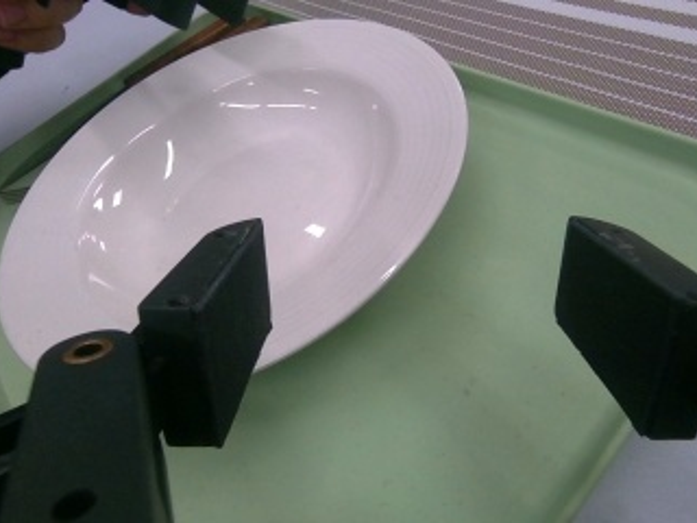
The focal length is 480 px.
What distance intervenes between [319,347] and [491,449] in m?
0.07

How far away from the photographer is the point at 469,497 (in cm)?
13.7

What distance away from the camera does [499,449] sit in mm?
141

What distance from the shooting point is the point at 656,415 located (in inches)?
2.84

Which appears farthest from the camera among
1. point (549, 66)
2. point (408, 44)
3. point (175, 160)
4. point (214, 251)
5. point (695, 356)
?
point (175, 160)

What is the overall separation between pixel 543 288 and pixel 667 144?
0.260ft

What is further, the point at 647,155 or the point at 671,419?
the point at 647,155

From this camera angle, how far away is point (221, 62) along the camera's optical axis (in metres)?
0.27

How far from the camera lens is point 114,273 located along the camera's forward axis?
0.22 meters

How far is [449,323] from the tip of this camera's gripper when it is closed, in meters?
0.07

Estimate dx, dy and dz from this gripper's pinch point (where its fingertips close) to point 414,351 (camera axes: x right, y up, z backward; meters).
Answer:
(0.008, -0.026, -0.058)

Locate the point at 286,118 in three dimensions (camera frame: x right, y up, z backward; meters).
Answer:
(-0.033, 0.077, -0.260)

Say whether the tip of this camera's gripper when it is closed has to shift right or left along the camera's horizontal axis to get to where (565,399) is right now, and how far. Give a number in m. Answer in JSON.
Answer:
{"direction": "right", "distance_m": 0.051}

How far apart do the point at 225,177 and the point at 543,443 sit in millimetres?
200

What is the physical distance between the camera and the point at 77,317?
0.643 feet

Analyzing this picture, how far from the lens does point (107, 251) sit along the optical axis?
0.23m

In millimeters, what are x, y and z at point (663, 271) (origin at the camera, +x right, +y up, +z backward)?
(51, -2, -74)

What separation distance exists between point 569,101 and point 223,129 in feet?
0.58

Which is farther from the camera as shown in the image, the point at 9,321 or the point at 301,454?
the point at 9,321

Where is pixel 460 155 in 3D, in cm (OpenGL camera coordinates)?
(4.1, 3.8, -16.8)

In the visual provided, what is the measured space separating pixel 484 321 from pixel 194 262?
0.11 m

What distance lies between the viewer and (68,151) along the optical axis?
0.26m

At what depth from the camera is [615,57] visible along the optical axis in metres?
0.23

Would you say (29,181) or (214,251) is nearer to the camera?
(214,251)

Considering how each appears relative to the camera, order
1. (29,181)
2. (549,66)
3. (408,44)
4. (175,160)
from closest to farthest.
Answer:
(408,44) < (549,66) < (175,160) < (29,181)

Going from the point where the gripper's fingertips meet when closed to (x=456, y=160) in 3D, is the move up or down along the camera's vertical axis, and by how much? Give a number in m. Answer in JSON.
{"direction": "up", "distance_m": 0.043}
